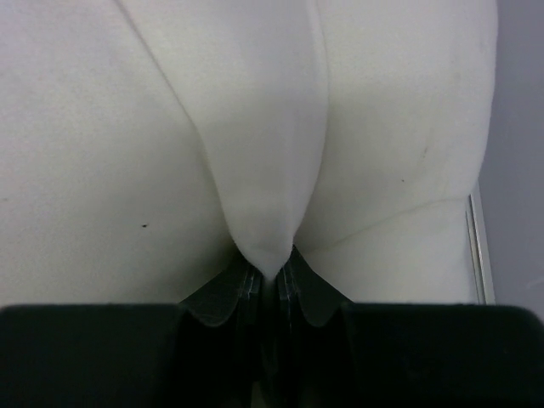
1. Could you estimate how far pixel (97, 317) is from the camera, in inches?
The camera is 1.3 in from pixel (97, 317).
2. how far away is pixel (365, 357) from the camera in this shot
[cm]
About 3.0 cm.
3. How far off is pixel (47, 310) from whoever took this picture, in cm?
Depth: 3.3 cm.
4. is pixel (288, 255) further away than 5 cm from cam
yes
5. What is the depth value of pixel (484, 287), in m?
The camera is 0.317 m from pixel (484, 287).
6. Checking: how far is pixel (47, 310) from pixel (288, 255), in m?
0.090 m or so.
